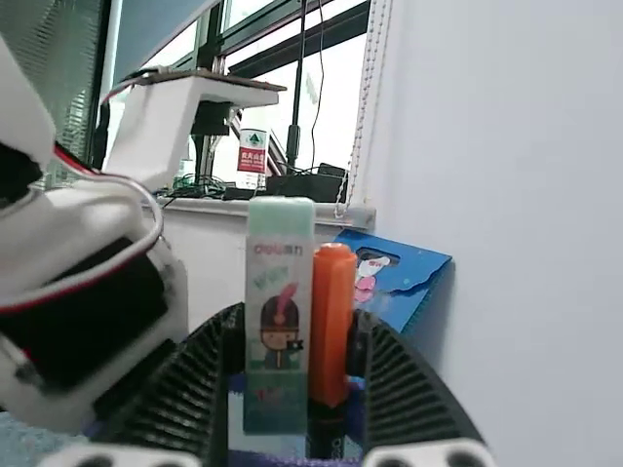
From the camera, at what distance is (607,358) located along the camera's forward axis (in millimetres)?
369

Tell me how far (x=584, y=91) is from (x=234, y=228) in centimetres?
63.8

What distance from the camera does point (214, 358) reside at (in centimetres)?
10.6

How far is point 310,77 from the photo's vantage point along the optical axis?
1.209 m

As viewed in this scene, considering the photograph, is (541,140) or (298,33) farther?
(298,33)

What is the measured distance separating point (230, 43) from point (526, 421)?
1622mm

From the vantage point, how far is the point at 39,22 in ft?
7.918

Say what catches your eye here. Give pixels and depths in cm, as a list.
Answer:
- eraser [280, 312]: 12.4 cm

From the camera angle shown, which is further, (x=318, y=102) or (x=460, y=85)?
(x=318, y=102)

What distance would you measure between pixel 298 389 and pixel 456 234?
0.423 meters

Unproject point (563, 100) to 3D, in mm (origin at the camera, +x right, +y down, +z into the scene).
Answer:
(257, -135, 444)

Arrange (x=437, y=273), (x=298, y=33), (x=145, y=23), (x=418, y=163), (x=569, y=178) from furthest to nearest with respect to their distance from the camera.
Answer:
(x=145, y=23) > (x=298, y=33) > (x=418, y=163) > (x=437, y=273) > (x=569, y=178)

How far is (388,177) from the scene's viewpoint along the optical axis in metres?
0.613

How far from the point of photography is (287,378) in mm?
124

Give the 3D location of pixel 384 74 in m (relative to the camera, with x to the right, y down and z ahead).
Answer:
(0.111, -0.240, 0.664)

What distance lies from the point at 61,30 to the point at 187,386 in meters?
2.987

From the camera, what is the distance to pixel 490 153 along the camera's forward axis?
49.7 cm

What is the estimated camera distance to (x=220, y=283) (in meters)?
0.882
